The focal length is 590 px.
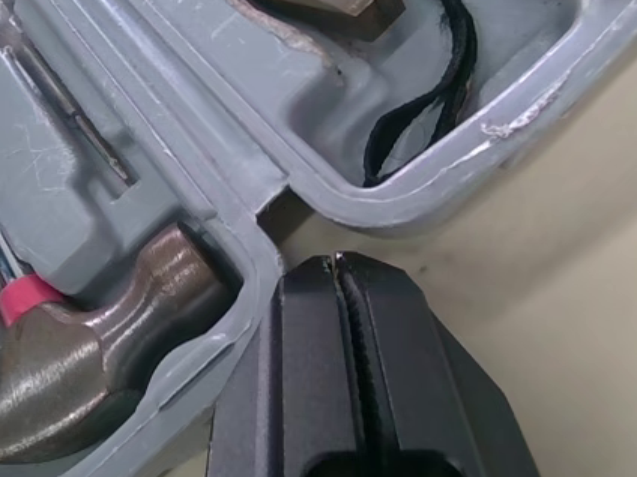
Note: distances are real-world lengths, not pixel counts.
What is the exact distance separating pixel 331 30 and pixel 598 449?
8.3cm

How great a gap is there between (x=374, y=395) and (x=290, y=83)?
0.190 ft

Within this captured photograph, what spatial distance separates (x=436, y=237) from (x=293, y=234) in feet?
0.09

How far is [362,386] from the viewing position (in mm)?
71

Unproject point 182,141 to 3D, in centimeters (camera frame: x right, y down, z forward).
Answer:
(-2.4, -1.7, 10.2)

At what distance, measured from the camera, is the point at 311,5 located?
0.337ft

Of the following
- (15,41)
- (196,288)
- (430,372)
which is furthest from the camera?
(15,41)

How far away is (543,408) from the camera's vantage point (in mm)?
101

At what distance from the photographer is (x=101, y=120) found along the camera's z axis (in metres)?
0.12

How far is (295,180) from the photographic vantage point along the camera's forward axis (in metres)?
0.10

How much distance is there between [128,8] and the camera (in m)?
0.12

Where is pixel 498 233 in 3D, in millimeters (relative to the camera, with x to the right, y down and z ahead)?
(32, -1, 110)

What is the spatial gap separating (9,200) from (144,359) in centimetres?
4.7

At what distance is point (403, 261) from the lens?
0.11 metres

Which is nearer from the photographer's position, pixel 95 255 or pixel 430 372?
pixel 430 372

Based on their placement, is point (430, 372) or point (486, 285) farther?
point (486, 285)

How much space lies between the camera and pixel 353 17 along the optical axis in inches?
3.91

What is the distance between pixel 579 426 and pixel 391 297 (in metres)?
0.04

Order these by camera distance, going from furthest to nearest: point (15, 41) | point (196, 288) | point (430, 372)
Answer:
point (15, 41), point (196, 288), point (430, 372)

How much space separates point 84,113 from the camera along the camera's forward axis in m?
0.12

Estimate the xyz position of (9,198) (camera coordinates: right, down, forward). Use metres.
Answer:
(-0.063, -0.008, 0.115)
